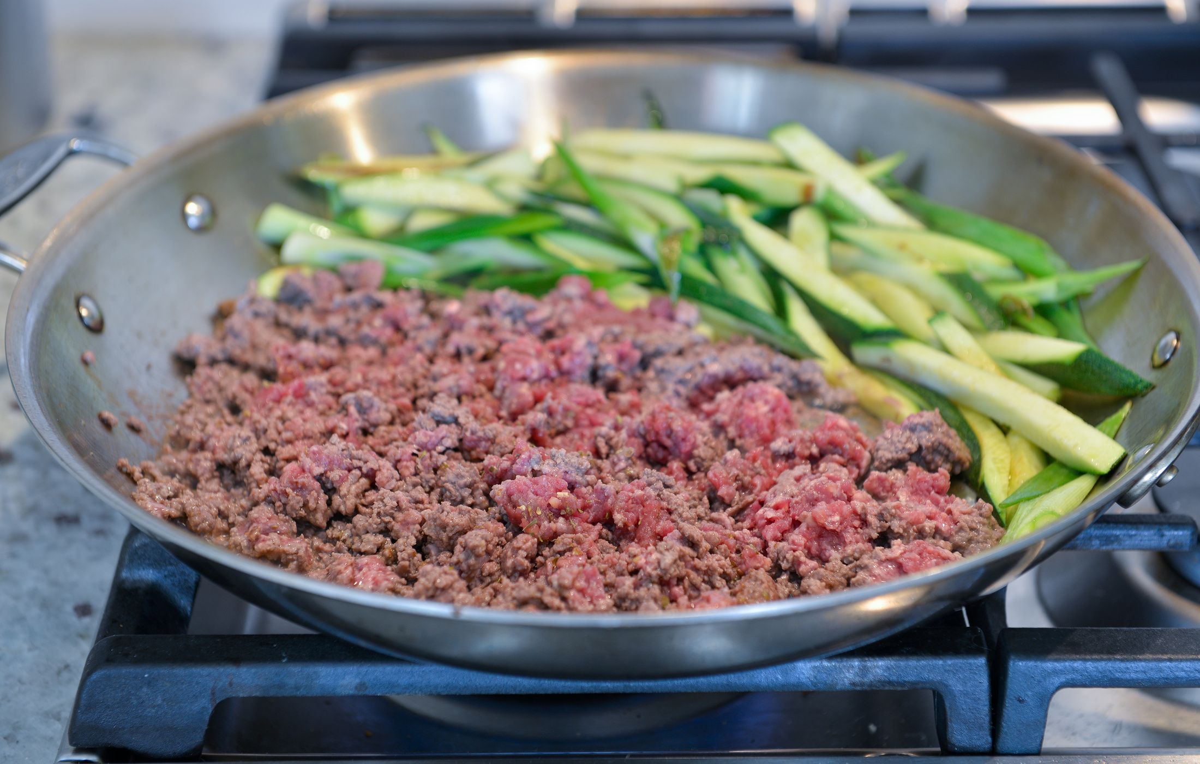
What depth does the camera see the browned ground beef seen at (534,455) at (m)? 0.34 m
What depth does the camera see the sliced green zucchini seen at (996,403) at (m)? 0.38 m
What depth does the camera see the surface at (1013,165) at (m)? 0.44 m
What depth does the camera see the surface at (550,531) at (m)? 0.32 m
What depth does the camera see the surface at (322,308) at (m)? 0.42 m
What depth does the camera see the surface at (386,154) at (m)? 0.48 m
